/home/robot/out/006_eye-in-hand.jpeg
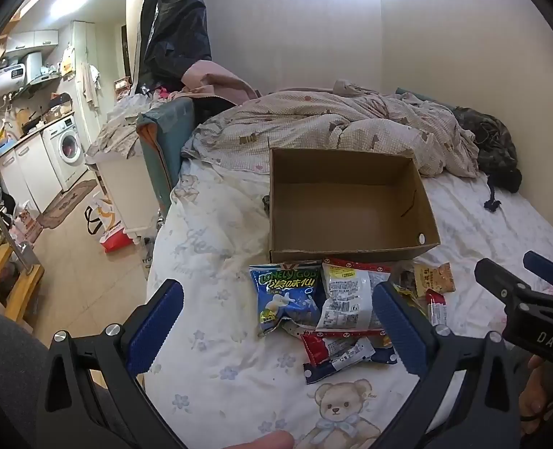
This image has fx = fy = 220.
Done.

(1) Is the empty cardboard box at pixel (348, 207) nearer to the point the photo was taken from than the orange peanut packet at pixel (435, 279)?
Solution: no
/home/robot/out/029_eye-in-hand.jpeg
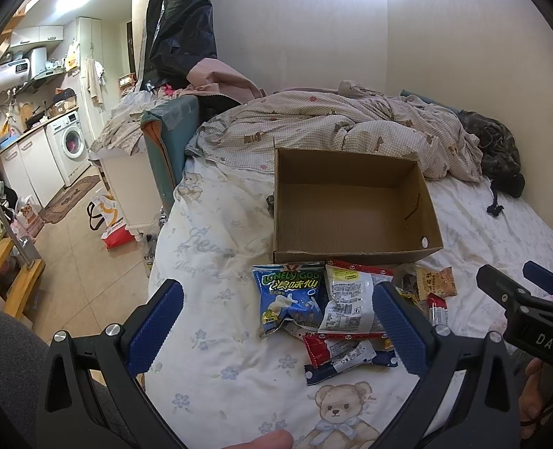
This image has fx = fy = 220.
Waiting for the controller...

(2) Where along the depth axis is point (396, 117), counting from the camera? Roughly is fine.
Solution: 0.67 m
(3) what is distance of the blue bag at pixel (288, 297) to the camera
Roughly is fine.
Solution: 0.28 m
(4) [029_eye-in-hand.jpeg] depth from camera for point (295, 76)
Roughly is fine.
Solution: 1.44 m
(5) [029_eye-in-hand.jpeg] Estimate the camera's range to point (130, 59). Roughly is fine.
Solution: 2.28 m
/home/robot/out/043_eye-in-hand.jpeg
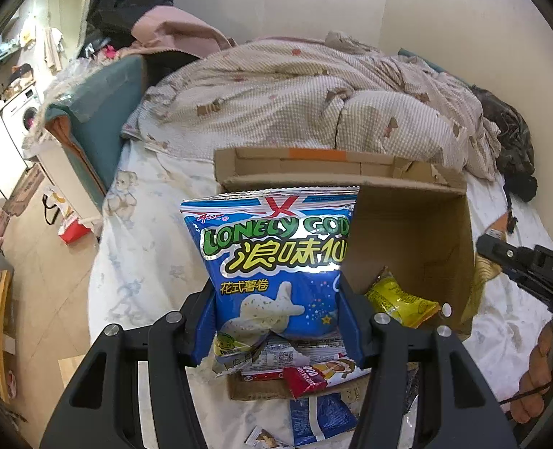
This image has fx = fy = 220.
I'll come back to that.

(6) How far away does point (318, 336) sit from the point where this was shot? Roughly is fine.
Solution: 0.09 m
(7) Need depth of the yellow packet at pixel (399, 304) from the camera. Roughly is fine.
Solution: 0.20 m
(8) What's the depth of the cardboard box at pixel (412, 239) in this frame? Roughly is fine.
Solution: 0.29 m
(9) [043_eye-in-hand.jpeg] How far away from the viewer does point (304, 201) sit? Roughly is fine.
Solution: 0.11 m
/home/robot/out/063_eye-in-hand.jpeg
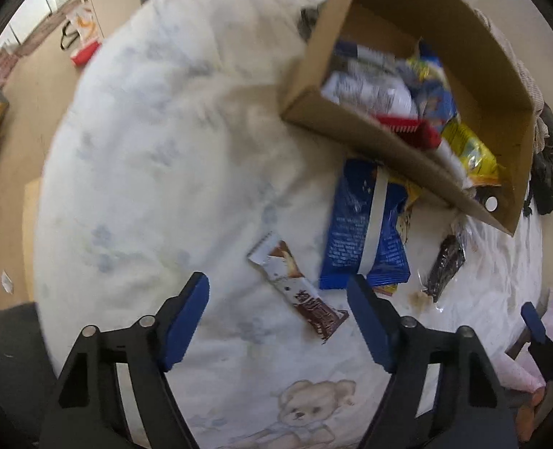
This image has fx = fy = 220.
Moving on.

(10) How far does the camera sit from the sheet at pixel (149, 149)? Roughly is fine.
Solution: 0.14 m
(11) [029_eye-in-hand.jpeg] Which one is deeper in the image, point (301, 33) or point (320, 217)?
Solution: point (301, 33)
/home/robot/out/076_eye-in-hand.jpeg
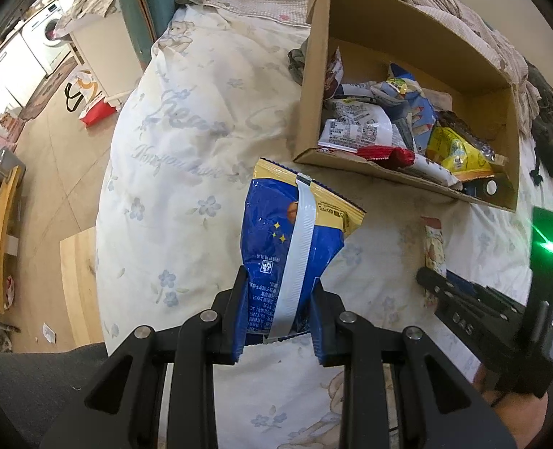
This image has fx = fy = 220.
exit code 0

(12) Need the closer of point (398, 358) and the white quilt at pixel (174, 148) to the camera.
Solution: point (398, 358)
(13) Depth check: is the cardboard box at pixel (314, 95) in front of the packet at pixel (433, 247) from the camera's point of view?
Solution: yes
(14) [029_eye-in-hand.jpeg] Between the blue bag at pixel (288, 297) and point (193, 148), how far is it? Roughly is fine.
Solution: 0.64 m
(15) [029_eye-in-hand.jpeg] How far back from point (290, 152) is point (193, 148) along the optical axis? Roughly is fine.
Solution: 0.34 m
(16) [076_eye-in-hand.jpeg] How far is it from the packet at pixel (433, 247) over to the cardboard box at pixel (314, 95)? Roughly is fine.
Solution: 0.18 m
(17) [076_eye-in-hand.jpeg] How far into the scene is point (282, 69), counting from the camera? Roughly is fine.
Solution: 0.26 m
